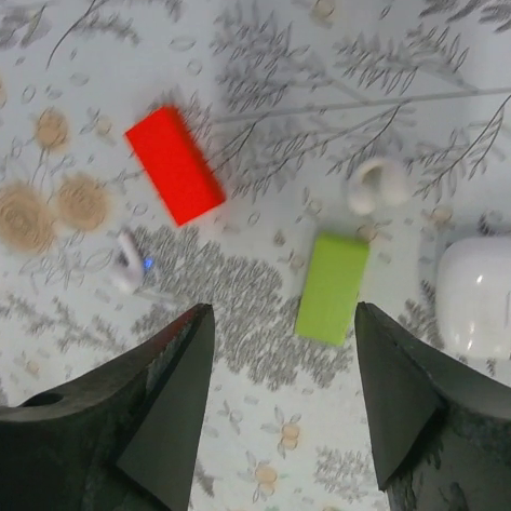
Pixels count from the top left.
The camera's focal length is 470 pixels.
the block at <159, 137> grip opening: 0.026 m.
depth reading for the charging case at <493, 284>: 0.185 m.
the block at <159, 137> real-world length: 0.049 m.
